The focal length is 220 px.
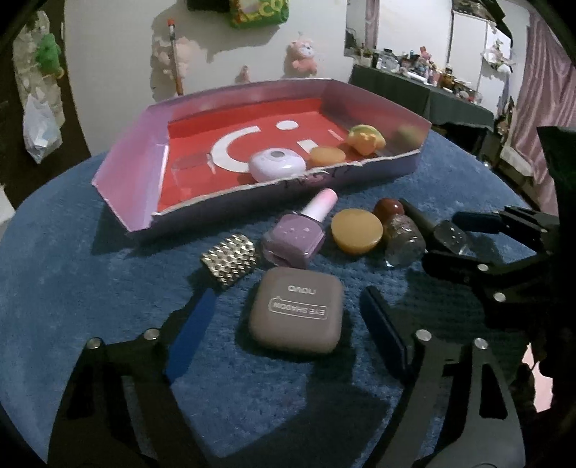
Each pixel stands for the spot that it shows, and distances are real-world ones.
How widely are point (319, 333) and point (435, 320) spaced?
0.283 feet

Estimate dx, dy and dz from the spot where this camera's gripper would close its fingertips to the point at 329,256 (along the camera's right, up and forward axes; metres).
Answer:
(0.030, 0.016, 0.023)

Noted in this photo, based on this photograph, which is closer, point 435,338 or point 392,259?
point 435,338

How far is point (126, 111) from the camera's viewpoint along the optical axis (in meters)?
0.905

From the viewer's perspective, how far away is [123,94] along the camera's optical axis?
823 mm

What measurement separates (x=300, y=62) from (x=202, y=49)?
1.887ft

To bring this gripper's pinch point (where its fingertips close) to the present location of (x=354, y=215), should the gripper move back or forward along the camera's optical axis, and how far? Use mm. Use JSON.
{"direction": "forward", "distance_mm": 27}

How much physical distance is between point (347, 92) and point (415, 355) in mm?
361

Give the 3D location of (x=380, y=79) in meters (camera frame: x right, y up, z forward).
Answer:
(0.579, 0.921, 1.045)

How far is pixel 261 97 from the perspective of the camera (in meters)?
0.307

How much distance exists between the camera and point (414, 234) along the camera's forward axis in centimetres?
13.3

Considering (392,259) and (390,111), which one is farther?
(390,111)

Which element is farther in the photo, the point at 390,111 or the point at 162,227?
the point at 390,111

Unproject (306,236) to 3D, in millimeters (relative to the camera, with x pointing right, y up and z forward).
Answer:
(13, -4, 142)

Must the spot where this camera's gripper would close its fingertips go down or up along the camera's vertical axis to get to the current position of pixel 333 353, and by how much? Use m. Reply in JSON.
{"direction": "down", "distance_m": 0.034}

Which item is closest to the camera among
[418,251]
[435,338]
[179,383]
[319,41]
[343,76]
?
[435,338]

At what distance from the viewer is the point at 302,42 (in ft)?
3.168

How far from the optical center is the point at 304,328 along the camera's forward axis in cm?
10.1

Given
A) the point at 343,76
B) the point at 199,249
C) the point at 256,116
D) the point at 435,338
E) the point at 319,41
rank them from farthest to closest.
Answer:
the point at 343,76 → the point at 319,41 → the point at 256,116 → the point at 199,249 → the point at 435,338

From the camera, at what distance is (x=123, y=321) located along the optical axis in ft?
0.366

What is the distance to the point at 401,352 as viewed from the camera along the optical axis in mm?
61

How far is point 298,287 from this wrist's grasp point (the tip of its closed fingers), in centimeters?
1.5

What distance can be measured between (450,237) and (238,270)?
15.8 centimetres

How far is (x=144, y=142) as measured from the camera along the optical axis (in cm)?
22.6

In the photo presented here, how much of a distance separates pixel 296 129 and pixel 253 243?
215 millimetres

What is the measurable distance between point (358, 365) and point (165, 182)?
24.2 centimetres

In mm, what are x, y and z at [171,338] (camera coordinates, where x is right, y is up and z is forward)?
(-43, -41, 68)
